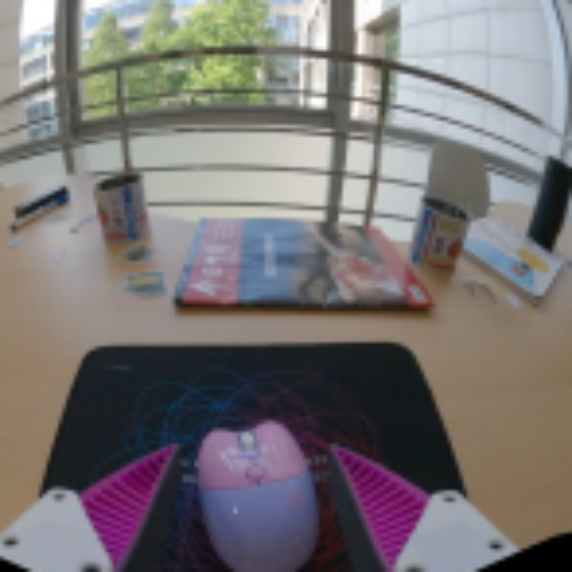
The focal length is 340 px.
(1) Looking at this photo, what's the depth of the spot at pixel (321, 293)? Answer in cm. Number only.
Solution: 35.7
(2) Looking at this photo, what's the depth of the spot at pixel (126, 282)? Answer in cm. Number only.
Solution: 36.1
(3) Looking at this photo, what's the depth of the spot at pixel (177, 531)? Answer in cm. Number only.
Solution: 15.5
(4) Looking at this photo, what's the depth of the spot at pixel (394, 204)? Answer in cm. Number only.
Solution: 181.4
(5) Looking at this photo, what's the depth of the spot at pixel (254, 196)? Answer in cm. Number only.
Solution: 181.6
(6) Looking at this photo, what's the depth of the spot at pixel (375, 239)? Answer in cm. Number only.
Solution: 47.8
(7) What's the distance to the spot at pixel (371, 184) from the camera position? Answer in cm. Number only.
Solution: 169.3
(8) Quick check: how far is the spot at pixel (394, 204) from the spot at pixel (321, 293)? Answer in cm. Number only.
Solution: 163.7
